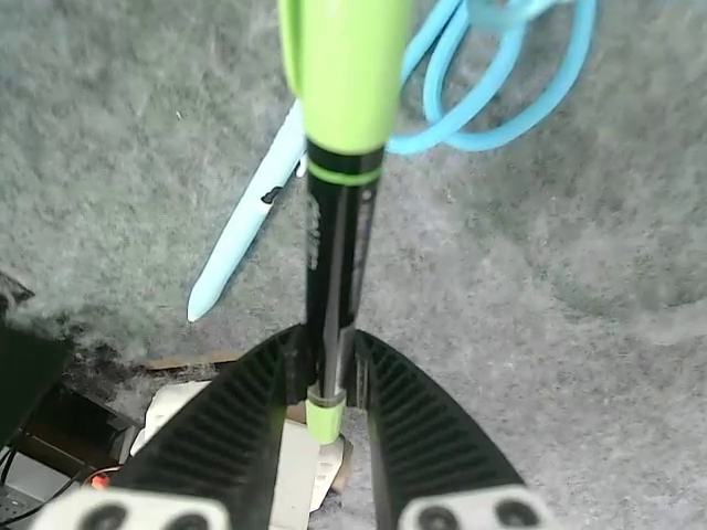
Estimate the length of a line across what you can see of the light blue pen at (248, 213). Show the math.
Physical size ~ 1.0 cm
Opposite edges: (236, 207), (261, 221)
Size in the image = sqrt((261 - 236)**2 + (221 - 207)**2) = 29 px
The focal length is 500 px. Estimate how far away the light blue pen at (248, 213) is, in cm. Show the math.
Distance from the camera = focal length * physical size / size in the image = 500 * 1.0 / 29 = 17.2 cm
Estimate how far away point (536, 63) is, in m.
0.155
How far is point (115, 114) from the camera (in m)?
0.173
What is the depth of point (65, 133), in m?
0.178
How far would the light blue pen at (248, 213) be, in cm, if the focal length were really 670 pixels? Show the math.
Distance from the camera = focal length * physical size / size in the image = 670 * 1.0 / 29 = 23.1 cm
